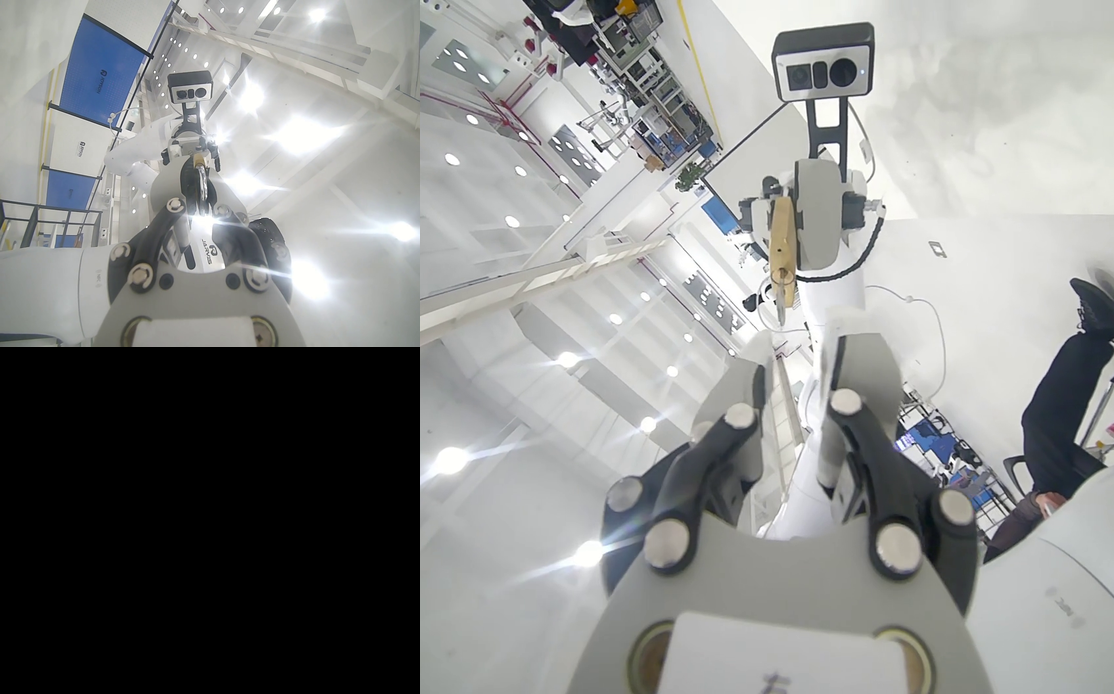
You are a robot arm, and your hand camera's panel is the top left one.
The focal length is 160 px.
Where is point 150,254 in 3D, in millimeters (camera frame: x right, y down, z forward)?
(-23, 36, 68)

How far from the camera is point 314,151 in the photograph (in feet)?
13.040

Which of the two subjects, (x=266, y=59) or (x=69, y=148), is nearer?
(x=69, y=148)

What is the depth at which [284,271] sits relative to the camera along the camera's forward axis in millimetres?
64

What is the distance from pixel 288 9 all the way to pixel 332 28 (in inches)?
59.08

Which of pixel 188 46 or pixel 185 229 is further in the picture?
pixel 188 46

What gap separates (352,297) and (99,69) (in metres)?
6.245

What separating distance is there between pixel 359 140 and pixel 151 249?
199.35 inches

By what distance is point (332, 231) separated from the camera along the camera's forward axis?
3.538 metres

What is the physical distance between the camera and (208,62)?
19.880 feet

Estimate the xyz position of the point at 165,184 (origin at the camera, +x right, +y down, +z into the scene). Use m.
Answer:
(-0.027, 0.008, 0.111)

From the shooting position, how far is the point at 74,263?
35.2 cm

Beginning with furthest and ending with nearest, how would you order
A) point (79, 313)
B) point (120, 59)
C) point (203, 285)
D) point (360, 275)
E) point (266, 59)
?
point (266, 59) → point (360, 275) → point (120, 59) → point (79, 313) → point (203, 285)

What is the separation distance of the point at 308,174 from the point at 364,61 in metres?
2.817

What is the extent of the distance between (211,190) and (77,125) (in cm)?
368.3

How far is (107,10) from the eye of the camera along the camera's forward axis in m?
1.890

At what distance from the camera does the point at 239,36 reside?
4770 mm

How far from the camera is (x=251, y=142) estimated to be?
196.11 inches

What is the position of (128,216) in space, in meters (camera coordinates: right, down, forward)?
(-2.854, 1.652, 5.868)

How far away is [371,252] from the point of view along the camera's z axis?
9.382 ft

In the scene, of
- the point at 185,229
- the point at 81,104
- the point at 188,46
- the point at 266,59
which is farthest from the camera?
the point at 188,46

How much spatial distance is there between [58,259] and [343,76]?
5.183 m

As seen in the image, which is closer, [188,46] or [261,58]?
[261,58]
